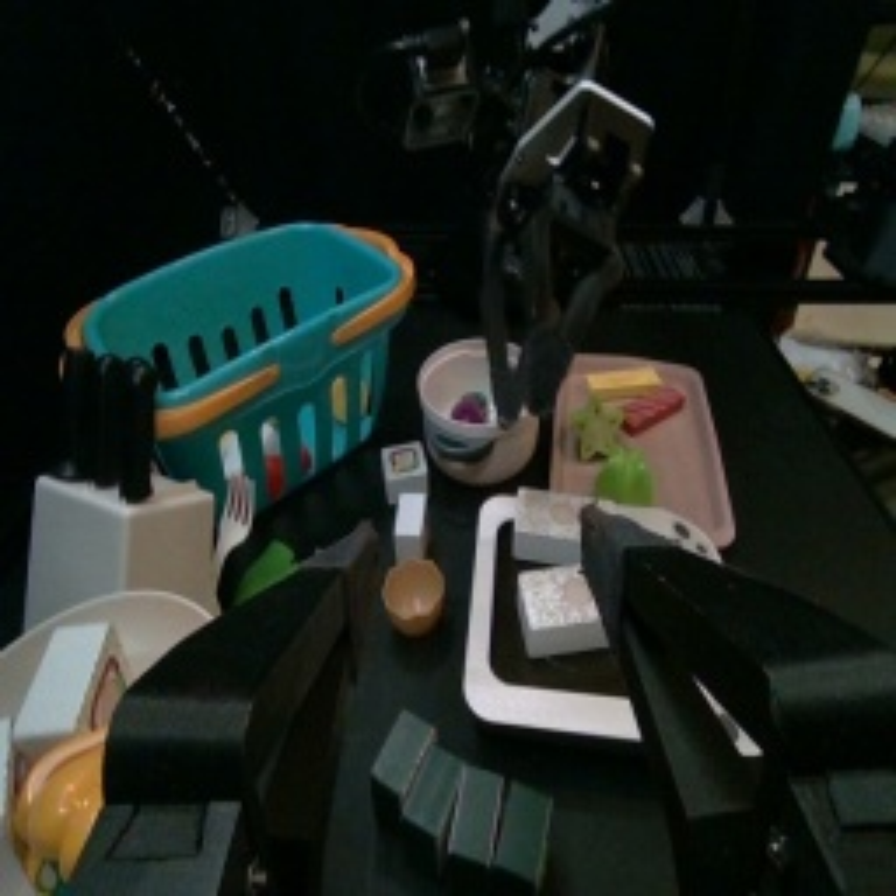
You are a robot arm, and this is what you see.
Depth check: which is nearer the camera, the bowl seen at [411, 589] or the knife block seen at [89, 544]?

The knife block is closer to the camera.

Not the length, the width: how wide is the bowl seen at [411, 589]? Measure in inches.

Approximately 1.6in.

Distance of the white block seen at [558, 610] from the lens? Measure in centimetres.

The depth is 32.2cm.

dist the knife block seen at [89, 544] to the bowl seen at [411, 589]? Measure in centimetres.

My estimate is 18.9cm.

